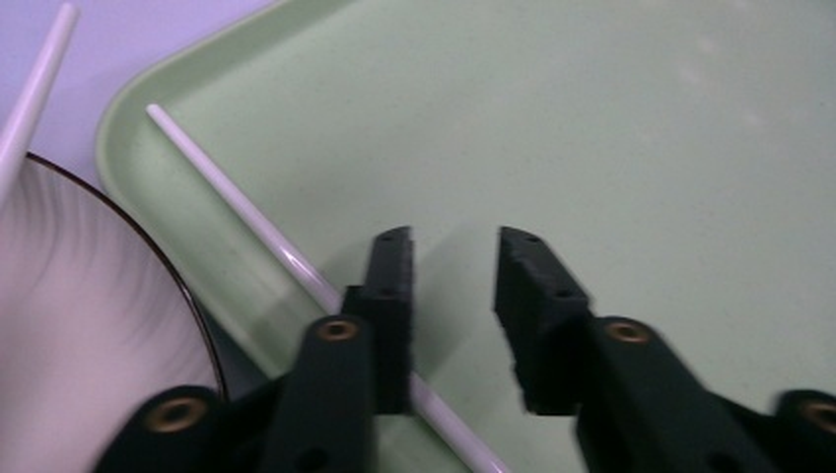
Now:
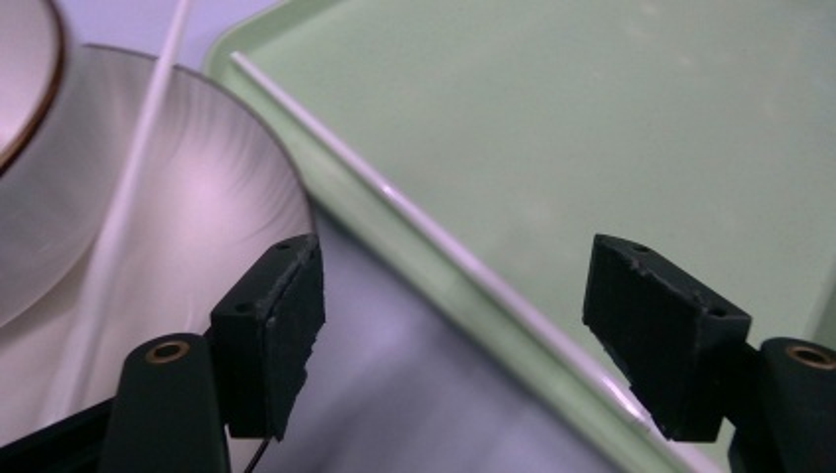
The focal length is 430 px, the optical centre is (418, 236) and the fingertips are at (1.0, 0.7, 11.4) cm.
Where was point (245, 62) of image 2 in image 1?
[164, 117]
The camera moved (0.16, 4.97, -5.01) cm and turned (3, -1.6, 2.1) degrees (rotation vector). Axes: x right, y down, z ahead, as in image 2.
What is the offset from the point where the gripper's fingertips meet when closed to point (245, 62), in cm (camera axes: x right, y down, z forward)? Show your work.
Same point in image 1: (164, 117)
Lens distortion: small
With the camera's turn undone = (164, 117) rotated by (-3, 1.6, -2.1) degrees = (179, 151)
Shift in y = 151 - 62 = 89 px
Pixels from centre = 151 - 236 = -85 px
Depth = (focal length * move down - pixels from centre * move ahead) / shift = (430 * 4.97 - (-85) * (-5.01)) / 89 = (2137.1 - 425.85) / 89 = 1711.25 / 89 = 19.2 cm
Right of the camera ~ -7.8 cm
Down from the camera ~ -7.9 cm
Offset = (right, down, depth) - fingertips = (-7.8, -7.9, 19.2) - (1.0, 0.7, 11.4) = (-8.8, -8.6, 7.8) cm
Between the fingers? no
